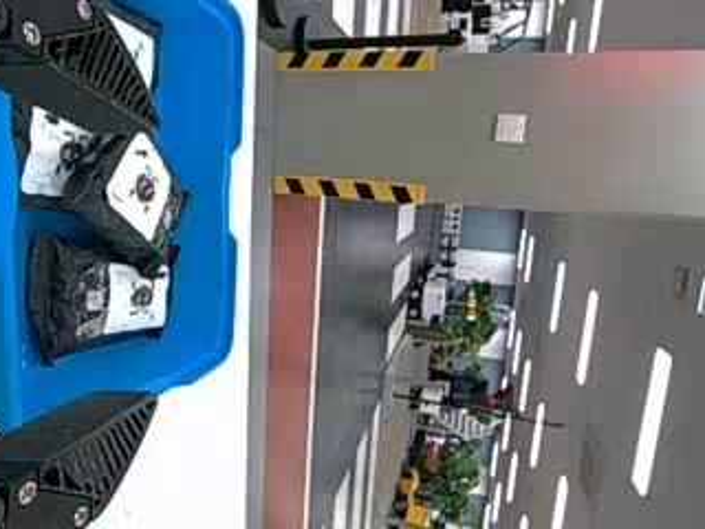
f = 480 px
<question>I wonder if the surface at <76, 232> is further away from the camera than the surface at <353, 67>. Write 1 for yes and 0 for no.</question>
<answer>0</answer>
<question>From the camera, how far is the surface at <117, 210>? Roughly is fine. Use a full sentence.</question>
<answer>The camera sees the surface at <117, 210> at a depth of 0.3 m.</answer>
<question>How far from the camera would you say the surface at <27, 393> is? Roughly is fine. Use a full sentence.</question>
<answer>The photo places the surface at <27, 393> at a depth of 0.3 m.</answer>
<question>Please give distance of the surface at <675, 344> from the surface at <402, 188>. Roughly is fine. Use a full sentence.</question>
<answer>A straight line from the surface at <675, 344> to the surface at <402, 188> would be 3.0 m long.</answer>
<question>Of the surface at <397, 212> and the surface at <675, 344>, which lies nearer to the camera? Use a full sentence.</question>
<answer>Between the surface at <397, 212> and the surface at <675, 344>, the one that comes first in depth is the surface at <675, 344>.</answer>
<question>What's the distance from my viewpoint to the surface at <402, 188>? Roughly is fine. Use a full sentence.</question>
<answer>The surface at <402, 188> is at a depth of 2.4 m.</answer>
